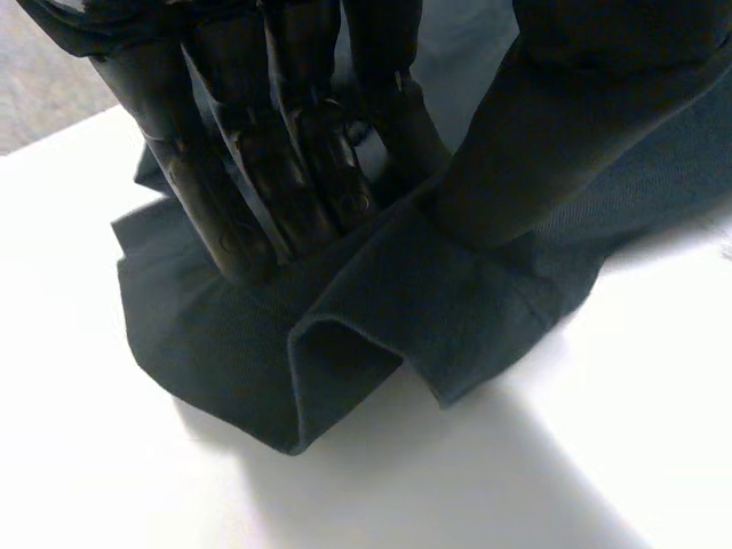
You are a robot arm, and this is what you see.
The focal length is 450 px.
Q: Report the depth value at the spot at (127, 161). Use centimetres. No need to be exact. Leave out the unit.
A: 48
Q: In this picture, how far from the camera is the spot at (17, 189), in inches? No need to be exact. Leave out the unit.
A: 19
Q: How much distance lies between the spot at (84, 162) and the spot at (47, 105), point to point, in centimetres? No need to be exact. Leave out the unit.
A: 15
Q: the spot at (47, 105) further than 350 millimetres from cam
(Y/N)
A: Y.
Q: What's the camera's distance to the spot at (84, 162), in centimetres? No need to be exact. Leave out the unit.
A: 50
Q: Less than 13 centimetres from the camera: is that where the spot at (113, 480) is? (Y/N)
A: N.
